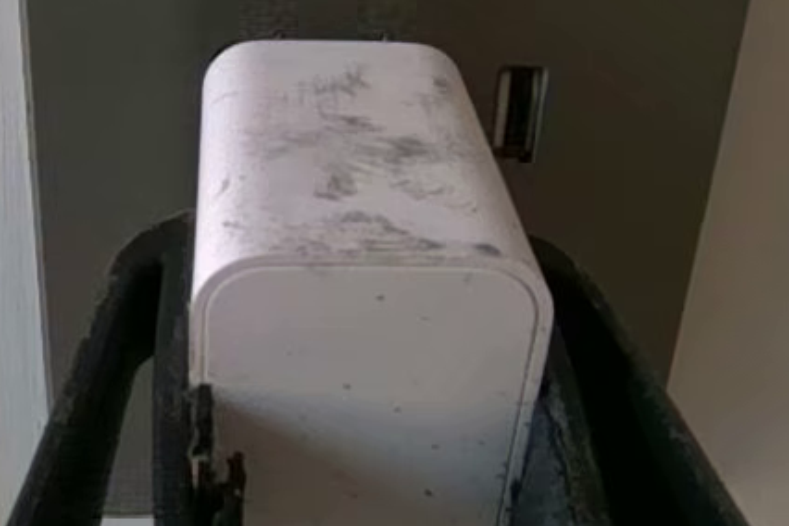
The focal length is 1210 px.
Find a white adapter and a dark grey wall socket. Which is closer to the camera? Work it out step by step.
White adapter: pixel (369, 371), depth ≈ 10.3 cm
Dark grey wall socket: pixel (628, 113), depth ≈ 15.5 cm
Comparison: 10.3 < 15.5
Closer: white adapter
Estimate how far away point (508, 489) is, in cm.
10.8
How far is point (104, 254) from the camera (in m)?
0.16
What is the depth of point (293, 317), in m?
0.10
